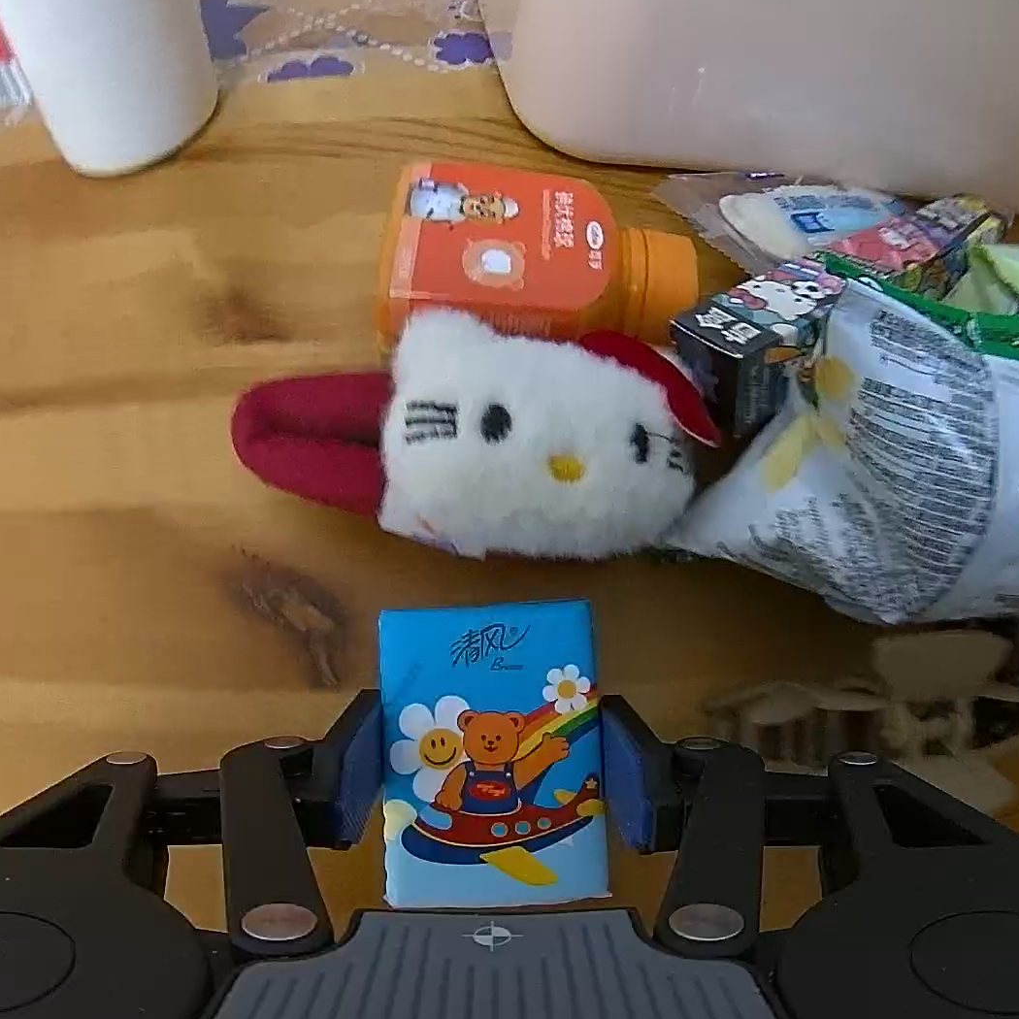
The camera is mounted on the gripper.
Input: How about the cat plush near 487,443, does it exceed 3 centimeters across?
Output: Yep
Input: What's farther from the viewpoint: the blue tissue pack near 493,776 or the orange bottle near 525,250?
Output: The orange bottle
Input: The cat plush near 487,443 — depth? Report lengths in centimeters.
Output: Around 13.3 centimeters
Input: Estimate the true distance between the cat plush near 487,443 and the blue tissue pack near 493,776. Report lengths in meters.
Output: Around 0.060 meters
